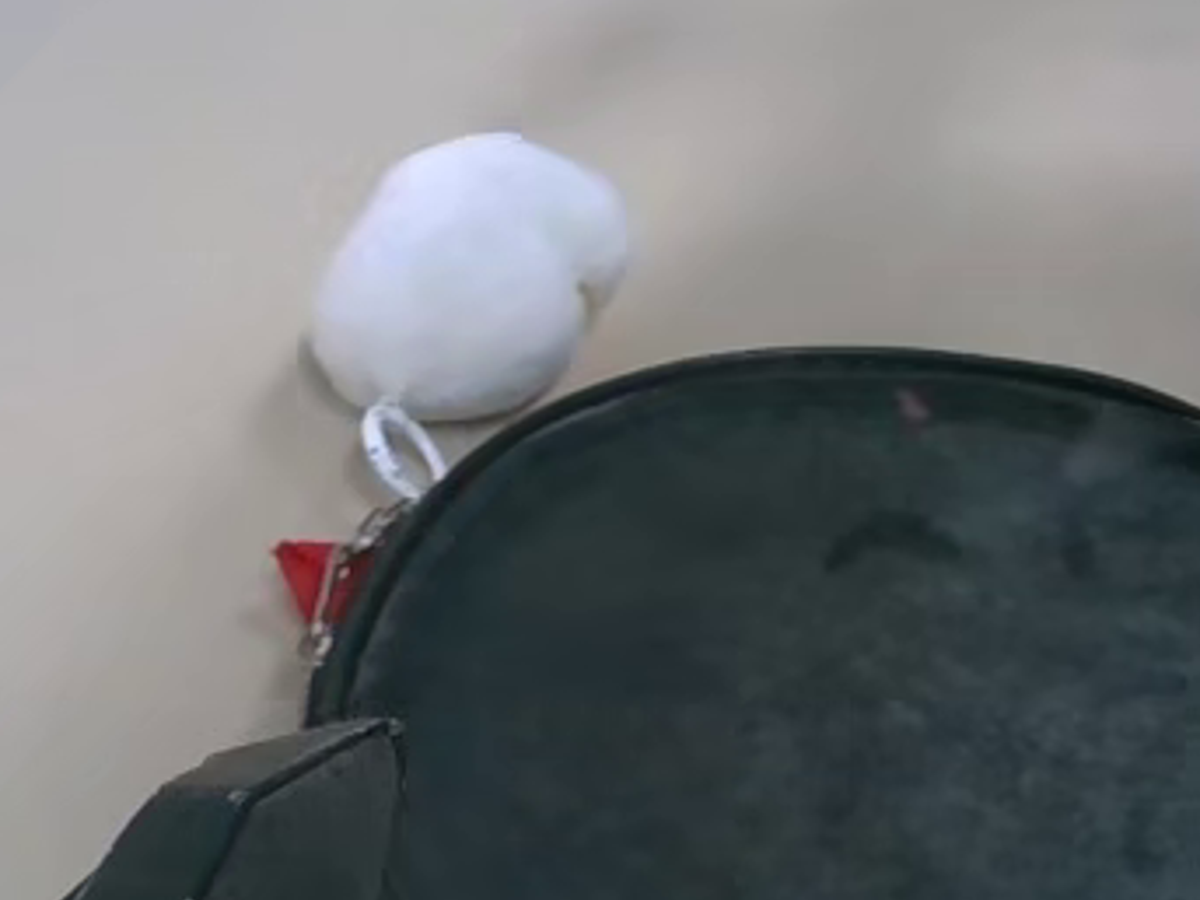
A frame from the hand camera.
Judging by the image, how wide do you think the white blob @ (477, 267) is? About 47 millimetres, judging by the image.
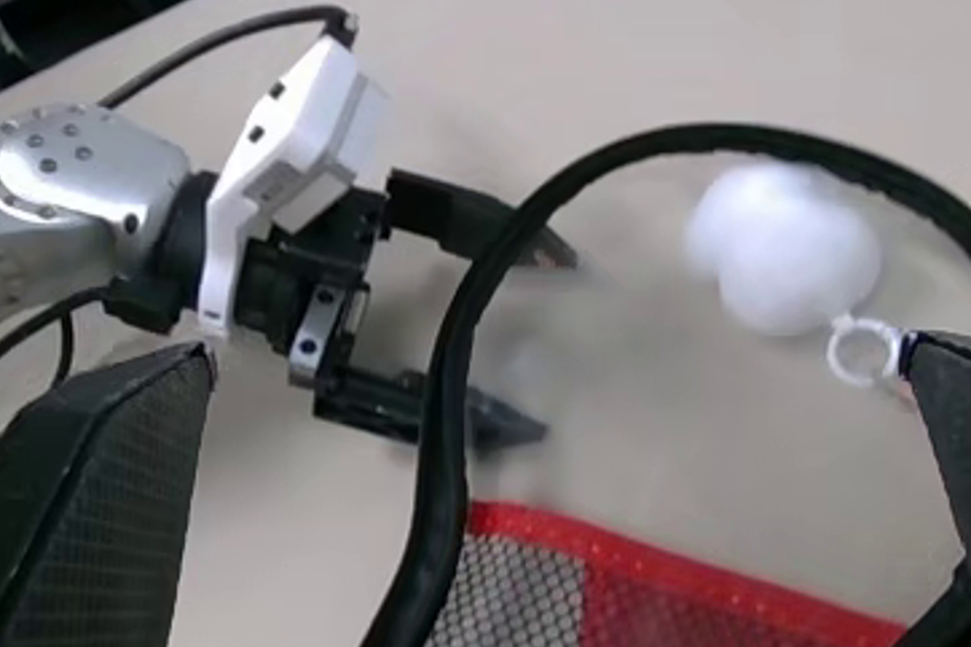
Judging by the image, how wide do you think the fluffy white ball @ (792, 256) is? About 59 millimetres, judging by the image.
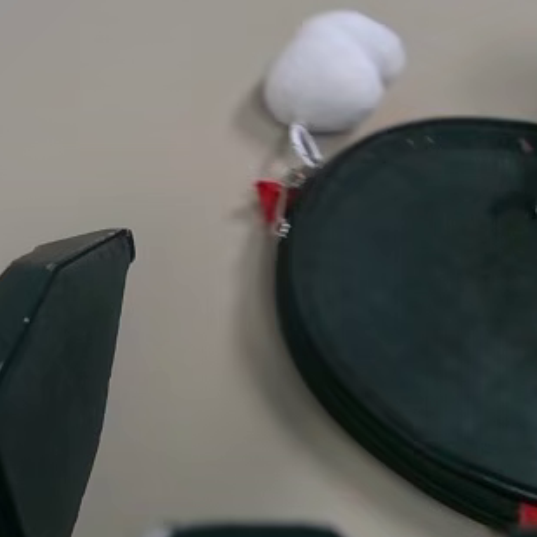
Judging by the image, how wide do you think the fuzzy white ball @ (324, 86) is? About 46 millimetres, judging by the image.
